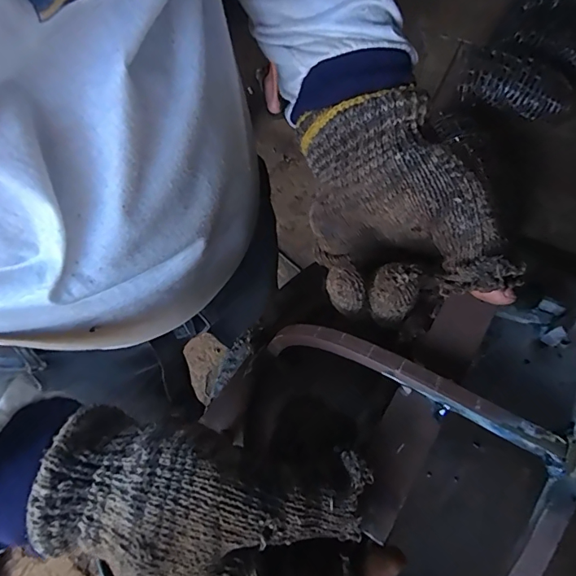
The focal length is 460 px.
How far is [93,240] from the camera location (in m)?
0.223

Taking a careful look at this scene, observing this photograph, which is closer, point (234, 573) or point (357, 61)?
point (234, 573)

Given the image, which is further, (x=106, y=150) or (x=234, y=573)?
(x=106, y=150)

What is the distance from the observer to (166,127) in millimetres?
228

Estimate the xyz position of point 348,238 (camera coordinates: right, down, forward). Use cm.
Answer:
(3.7, -3.0, 28.2)

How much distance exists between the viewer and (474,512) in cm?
29.4

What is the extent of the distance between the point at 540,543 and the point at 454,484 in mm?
120

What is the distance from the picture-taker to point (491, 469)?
30.7 cm

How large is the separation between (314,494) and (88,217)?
165 mm

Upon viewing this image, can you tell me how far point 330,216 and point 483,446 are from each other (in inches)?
7.47

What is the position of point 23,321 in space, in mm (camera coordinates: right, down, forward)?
(-145, 18, 251)

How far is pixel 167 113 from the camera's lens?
8.95 inches

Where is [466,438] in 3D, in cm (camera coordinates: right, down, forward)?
(12.4, 10.4, 31.8)

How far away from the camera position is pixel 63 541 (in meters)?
0.199

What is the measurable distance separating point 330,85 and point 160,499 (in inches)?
9.28

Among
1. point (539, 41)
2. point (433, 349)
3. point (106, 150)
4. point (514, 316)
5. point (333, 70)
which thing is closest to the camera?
point (106, 150)

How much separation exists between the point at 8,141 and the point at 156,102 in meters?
0.069

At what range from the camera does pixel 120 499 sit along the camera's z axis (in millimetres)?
189

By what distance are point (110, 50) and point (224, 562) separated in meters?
0.219

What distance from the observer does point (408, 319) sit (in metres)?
0.257

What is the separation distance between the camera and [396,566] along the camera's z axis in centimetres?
19.4

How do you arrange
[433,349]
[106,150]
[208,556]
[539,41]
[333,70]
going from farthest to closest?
1. [539,41]
2. [333,70]
3. [433,349]
4. [106,150]
5. [208,556]
